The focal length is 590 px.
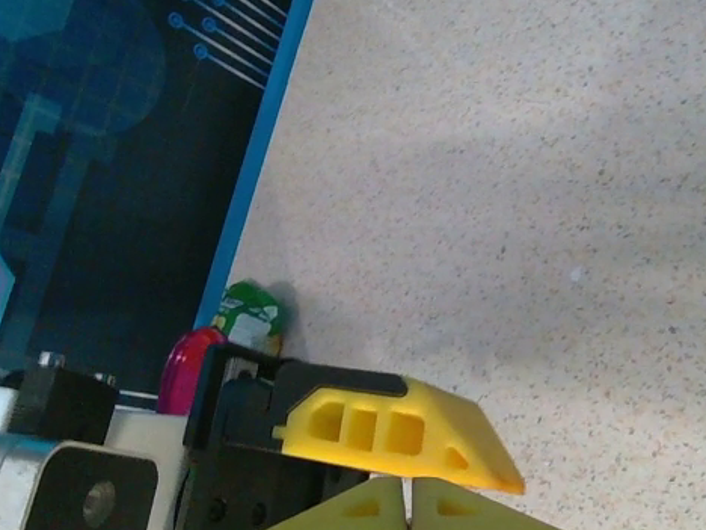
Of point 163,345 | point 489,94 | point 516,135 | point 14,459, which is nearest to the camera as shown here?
point 14,459

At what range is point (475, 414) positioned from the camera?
0.154 meters

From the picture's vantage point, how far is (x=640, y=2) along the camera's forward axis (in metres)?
0.396

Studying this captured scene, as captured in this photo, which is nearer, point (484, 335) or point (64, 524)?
point (64, 524)

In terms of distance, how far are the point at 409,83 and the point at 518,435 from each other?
1.143 ft

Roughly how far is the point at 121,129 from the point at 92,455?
2.124 ft

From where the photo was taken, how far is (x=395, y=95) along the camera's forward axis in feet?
1.893

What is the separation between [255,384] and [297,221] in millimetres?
475

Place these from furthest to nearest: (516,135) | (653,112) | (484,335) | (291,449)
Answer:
(516,135) > (484,335) > (653,112) > (291,449)

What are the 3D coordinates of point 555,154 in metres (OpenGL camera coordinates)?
(0.144, 0.078, -0.411)

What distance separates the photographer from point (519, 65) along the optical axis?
46.5 cm

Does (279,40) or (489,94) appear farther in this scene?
(279,40)

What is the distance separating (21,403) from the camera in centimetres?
12.7

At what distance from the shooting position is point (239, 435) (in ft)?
0.556

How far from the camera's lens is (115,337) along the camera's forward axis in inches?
28.14

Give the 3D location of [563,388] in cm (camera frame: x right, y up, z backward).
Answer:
(13.0, -7.6, -35.2)

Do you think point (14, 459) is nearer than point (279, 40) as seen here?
Yes

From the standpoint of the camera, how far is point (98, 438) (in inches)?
5.49

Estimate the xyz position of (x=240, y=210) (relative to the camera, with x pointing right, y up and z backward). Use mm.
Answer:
(-142, 69, -771)

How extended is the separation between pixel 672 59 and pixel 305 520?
1.291 ft

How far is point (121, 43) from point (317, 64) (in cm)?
22.4

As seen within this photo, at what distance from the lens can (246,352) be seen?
0.195m

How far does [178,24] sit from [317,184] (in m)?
0.293
